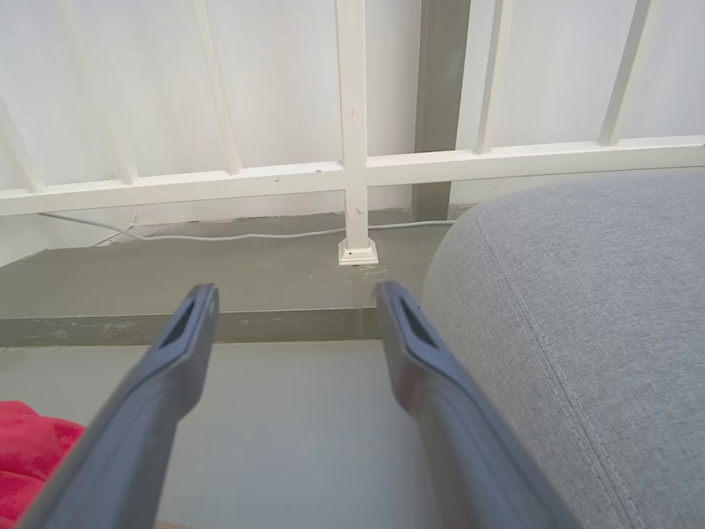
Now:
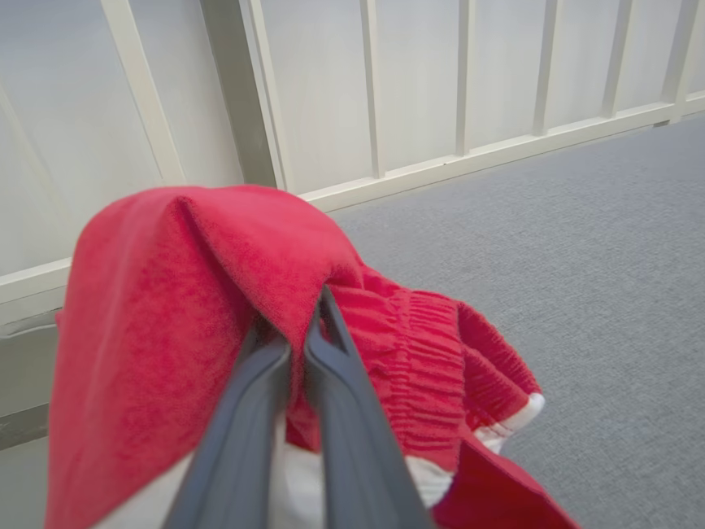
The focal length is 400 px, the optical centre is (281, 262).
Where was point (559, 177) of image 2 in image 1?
out of view
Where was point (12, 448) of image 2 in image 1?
[132, 346]
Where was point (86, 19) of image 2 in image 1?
out of view
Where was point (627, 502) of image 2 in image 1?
out of view
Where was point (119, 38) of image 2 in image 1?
out of view
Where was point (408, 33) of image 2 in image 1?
out of view
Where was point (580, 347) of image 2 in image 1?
out of view
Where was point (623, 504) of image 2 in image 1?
out of view
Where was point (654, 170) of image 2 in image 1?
out of view
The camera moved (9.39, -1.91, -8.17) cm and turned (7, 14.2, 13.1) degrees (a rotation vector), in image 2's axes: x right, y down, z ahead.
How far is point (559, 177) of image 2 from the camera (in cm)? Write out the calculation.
Same point in image 1: out of view, so can't triangulate
Estimated depth ≈ 40.3 cm
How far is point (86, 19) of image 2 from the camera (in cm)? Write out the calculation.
Same point in image 1: out of view, so can't triangulate
Estimated depth ≈ 75.1 cm
